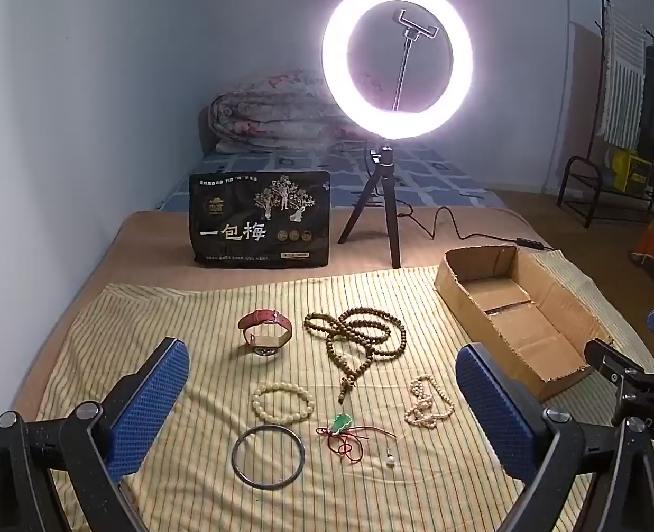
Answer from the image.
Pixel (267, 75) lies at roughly 1101 mm from the camera.
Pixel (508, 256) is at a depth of 498 mm.
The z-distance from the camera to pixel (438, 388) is 338 mm.
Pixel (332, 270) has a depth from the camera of 540 mm.
